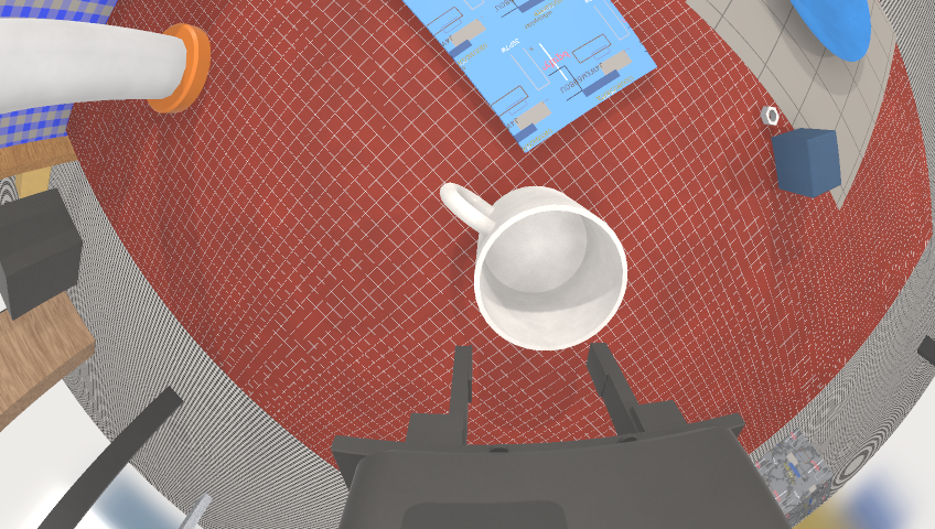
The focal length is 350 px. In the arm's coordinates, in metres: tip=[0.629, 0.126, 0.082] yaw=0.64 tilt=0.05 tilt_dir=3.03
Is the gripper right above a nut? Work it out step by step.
Nut: at (772, 114)
Spot straight below the gripper: (512, 255)
Offset right in the image ~ 0.239 m
Offset up in the image ~ 0.136 m
Image right, in the arm's axes = (cos(yaw), sin(yaw)) = (cos(0.64), sin(0.64)) = (0.802, 0.597)
Image up, in the arm's axes = (-sin(yaw), cos(yaw)) = (-0.597, 0.802)
Move = offset right * image right + offset up * image up = 0.239 * (0.802, 0.597) + 0.136 * (-0.597, 0.802) = (0.110, 0.252) m
Target = tip + move = (0.629, 0.126) + (0.110, 0.252) = (0.739, 0.378) m
Length of the move = sqrt(0.110**2 + 0.252**2) = 0.275 m
Lined up (within 0.02 m)? 0.275 >= 0.02, so no
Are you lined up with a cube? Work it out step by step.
Cube: at (807, 161)
Spot straight below the gripper: (512, 255)
Offset right in the image ~ 0.245 m
Offset up in the image ~ 0.098 m
Image right, in the arm's axes = (cos(yaw), sin(yaw)) = (cos(0.64), sin(0.64)) = (0.802, 0.597)
Image up, in the arm's axes = (-sin(yaw), cos(yaw)) = (-0.597, 0.802)
Move = offset right * image right + offset up * image up = 0.245 * (0.802, 0.597) + 0.098 * (-0.597, 0.802) = (0.138, 0.225) m
Target = tip + move = (0.629, 0.126) + (0.138, 0.225) = (0.767, 0.351) m
Length of the move = sqrt(0.138**2 + 0.225**2) = 0.264 m
Lined up (within 0.02 m)? 0.264 >= 0.02, so no
